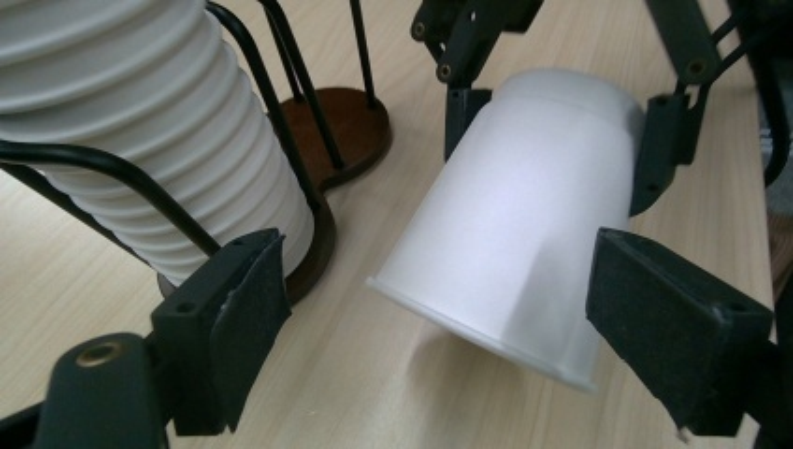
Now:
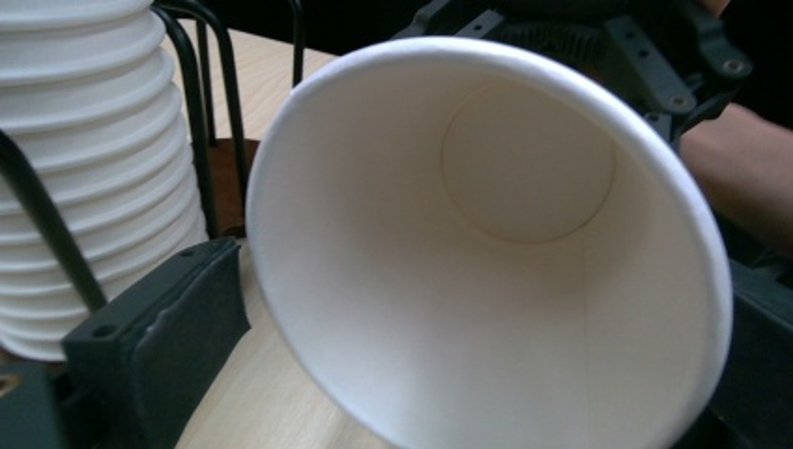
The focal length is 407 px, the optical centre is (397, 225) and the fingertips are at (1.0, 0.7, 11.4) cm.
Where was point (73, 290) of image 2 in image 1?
[195, 246]
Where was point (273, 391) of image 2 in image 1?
[377, 320]
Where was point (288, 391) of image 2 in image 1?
[388, 320]
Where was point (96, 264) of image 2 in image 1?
[204, 223]
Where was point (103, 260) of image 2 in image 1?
[209, 219]
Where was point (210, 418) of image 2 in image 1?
[331, 341]
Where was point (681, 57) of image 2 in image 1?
out of view
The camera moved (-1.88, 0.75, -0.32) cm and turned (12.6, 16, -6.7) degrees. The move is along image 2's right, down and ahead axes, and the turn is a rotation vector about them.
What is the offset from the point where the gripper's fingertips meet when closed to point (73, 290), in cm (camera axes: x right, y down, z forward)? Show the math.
Same point in image 1: (195, 246)
Lens distortion: small
Corrected for the turn = (195, 246) rotated by (-12.6, -16, 6.7) degrees = (7, 315)
Shift in x = 7 - 73 = -66 px
Pixels from centre = 7 - 397 = -390 px
Depth = (focal length * move right - pixels from centre * move ahead) / shift = (407 * (-1.88) - (-390) * (-0.32)) / (-66) = (-765.16 - 124.8) / (-66) = -889.96 / (-66) = 13.5 cm
Right of the camera = (x - centre x) * depth / focal length = (73 - 397) * 13.5 / 407 = -10.7 cm
Down from the camera = (y - centre y) * depth / focal length = (290 - 225) * 13.5 / 407 = 2.2 cm
From the fingertips = (right, down, depth) - fingertips = (-10.7, 2.2, 13.5) - (1.0, 0.7, 11.4) = (-11.7, 1.5, 2.1) cm
Is that point where the fingertips would close? no
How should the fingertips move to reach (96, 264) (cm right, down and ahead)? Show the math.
Same point in image 1: (204, 223)
Lens distortion: small
Corrected for the turn = (204, 223) rotated by (-12.6, -16, 6.7) degrees = (29, 288)
Shift in x = 29 - 96 = -67 px
Pixels from centre = 29 - 397 = -368 px
Depth = (focal length * move right - pixels from centre * move ahead) / shift = (407 * (-1.88) - (-368) * (-0.32)) / (-67) = (-765.16 - 117.76) / (-67) = -882.92 / (-67) = 13.2 cm
Right of the camera = (x - centre x) * depth / focal length = (96 - 397) * 13.2 / 407 = -9.8 cm
Down from the camera = (y - centre y) * depth / focal length = (264 - 225) * 13.2 / 407 = 1.3 cm
From the fingertips = (right, down, depth) - fingertips = (-9.8, 1.3, 13.2) - (1.0, 0.7, 11.4) = (-10.8, 0.6, 1.8) cm
Is that point where the fingertips would close? no
